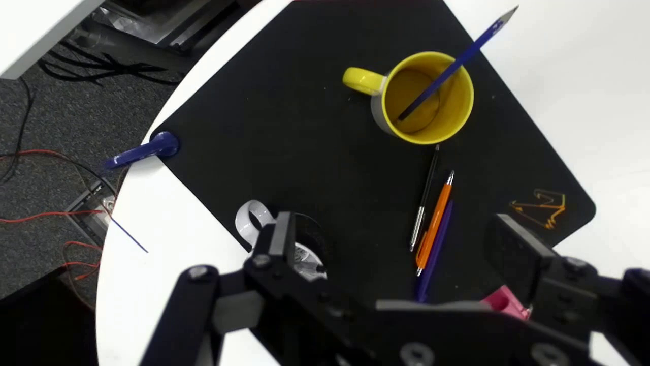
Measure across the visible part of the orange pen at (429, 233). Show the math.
True span: about 13.7 cm
Edges: (416, 273), (452, 170)
Apparent span = sqrt((452 - 416)^2 + (273 - 170)^2) = 109 px
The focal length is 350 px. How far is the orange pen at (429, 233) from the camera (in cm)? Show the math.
Depth = focal length * true span / apparent span = 350 * 13.7 / 109 = 44.0 cm
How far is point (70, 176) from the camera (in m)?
1.242
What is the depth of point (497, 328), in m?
0.081
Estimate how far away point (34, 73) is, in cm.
117.4
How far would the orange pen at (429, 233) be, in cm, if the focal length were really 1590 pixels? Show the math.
Depth = focal length * true span / apparent span = 1590 * 13.7 / 109 = 199.8 cm
